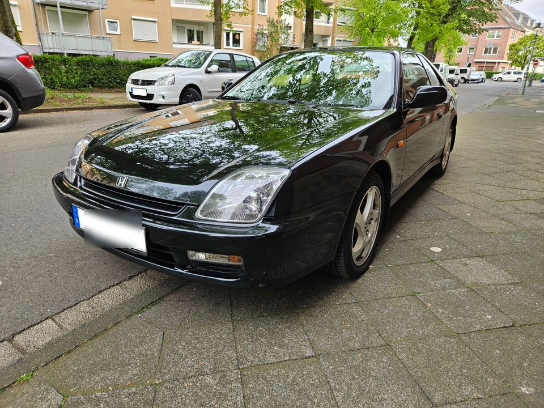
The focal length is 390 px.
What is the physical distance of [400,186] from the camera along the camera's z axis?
308cm

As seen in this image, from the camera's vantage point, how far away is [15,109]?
689 cm

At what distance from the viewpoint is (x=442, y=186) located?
4.65 metres

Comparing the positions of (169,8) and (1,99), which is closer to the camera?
(1,99)

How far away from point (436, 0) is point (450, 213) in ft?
61.9

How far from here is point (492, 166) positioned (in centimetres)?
570

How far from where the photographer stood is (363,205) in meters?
2.47

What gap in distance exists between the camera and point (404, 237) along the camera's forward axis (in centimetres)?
320

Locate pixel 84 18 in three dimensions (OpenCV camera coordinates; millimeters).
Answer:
(-12434, -12321, 25828)

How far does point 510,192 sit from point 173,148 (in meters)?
4.06

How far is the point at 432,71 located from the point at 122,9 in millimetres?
27404

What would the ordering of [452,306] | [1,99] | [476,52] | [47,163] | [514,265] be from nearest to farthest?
1. [452,306]
2. [514,265]
3. [47,163]
4. [1,99]
5. [476,52]

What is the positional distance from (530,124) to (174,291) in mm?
11553

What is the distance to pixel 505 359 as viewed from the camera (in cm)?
186

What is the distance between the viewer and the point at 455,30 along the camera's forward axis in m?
25.9

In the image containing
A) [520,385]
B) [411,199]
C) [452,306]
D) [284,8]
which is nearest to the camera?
[520,385]

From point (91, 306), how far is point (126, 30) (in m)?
28.8

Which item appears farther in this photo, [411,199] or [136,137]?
[411,199]

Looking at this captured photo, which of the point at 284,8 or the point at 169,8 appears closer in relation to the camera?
the point at 284,8

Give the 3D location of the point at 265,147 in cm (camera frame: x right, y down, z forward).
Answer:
(-3, -30, 208)

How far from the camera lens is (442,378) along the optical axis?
5.70 ft

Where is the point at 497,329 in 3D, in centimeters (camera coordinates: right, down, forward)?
(120, 67, 208)

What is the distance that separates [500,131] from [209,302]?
9.23 meters
